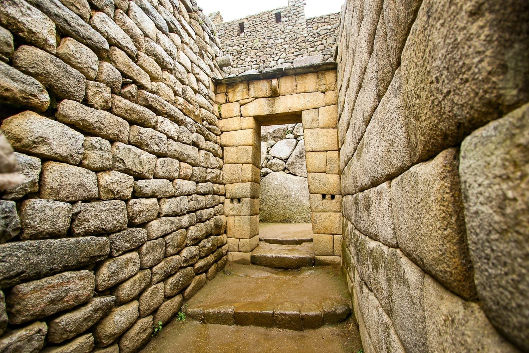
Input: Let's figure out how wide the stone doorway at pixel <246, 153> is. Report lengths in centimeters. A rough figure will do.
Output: 154
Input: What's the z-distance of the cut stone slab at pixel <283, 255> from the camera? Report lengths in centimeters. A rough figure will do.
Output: 343
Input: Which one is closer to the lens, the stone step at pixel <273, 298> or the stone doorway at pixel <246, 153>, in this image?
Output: stone step
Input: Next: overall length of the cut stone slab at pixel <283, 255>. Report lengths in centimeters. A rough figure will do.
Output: 81
